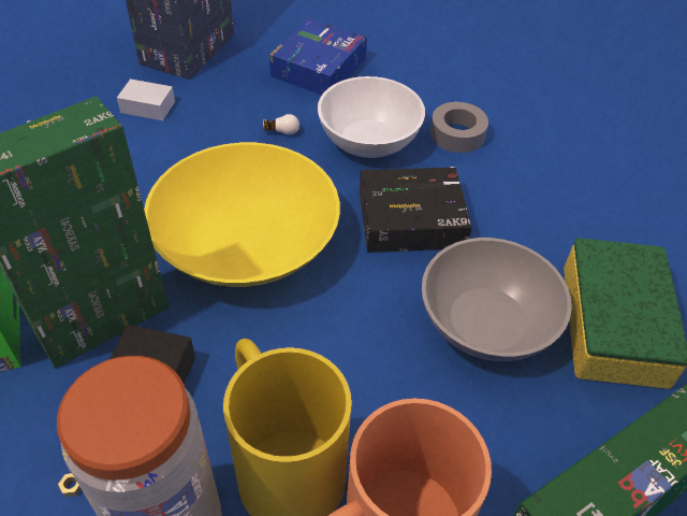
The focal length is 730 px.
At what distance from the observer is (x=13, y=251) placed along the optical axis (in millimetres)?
442

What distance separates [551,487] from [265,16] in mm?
644

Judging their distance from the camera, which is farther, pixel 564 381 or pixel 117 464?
pixel 564 381

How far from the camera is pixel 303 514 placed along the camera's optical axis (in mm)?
442

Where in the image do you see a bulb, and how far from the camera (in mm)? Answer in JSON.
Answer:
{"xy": [282, 125], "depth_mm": 699}

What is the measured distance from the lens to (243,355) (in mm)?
448

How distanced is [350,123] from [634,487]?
0.444m

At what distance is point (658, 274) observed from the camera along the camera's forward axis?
22.08 inches

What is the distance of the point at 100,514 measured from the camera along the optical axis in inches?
14.92

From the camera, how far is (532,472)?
49.3cm

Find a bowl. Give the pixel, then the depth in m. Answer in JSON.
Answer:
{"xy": [242, 214], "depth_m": 0.636}

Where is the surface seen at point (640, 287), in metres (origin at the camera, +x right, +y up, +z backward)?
(0.225, -0.022, -0.552)

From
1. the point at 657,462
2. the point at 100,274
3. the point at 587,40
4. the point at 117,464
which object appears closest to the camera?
the point at 117,464

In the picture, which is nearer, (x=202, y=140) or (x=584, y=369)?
(x=584, y=369)

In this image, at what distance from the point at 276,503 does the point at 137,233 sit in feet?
0.667

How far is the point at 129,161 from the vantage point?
455 millimetres

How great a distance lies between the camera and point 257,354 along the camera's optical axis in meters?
0.441

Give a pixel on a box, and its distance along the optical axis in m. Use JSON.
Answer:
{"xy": [318, 56], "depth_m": 0.752}

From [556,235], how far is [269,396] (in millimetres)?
311

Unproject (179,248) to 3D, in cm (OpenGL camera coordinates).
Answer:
(-13.4, 0.7, -59.5)
